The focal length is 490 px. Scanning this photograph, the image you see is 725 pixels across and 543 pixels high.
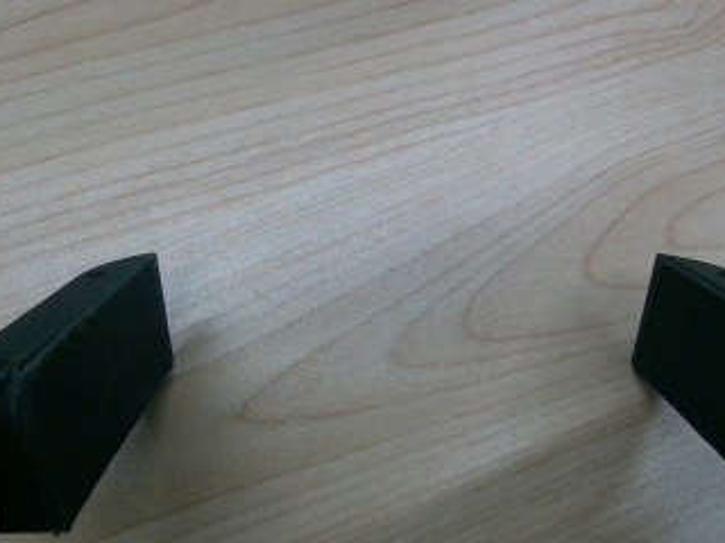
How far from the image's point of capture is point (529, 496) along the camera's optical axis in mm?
95

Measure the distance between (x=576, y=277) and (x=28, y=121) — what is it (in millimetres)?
147

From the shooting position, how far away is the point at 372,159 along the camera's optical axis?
0.128 metres

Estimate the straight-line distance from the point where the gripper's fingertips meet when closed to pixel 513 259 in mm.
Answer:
28

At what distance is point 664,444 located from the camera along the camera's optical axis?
0.100 metres

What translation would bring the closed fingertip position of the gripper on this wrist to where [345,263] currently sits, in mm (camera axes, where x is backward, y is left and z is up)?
(-2, 14, 9)

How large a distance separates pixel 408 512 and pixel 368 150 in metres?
0.086

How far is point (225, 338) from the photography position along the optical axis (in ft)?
0.354

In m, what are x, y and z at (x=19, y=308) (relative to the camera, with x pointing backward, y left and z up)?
(-0.110, 0.077, -0.008)

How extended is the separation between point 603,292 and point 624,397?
0.078 ft

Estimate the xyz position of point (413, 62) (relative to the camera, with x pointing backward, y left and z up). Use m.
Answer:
(-0.143, -0.015, 0.061)

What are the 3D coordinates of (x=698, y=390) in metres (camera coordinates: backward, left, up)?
(-0.079, -0.054, -0.019)

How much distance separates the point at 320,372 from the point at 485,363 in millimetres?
36

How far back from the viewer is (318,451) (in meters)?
0.098

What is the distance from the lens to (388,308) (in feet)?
0.365

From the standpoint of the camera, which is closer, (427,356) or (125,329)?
(125,329)

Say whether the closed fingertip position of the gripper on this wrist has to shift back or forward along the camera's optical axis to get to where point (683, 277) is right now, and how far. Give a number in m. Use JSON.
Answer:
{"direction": "back", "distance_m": 0.033}

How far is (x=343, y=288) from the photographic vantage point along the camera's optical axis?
11.3cm

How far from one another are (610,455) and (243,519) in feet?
0.242

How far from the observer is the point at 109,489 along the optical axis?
9.5 centimetres

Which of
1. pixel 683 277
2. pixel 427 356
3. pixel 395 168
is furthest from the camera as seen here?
pixel 395 168

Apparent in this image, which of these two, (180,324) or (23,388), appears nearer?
(23,388)

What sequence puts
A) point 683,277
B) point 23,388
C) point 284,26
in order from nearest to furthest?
1. point 23,388
2. point 683,277
3. point 284,26

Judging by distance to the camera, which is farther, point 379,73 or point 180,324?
point 379,73

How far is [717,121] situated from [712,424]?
0.098 meters

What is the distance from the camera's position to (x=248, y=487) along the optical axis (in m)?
0.095

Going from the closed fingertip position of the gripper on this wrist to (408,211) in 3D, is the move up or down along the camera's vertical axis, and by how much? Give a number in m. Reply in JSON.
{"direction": "up", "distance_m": 0.022}
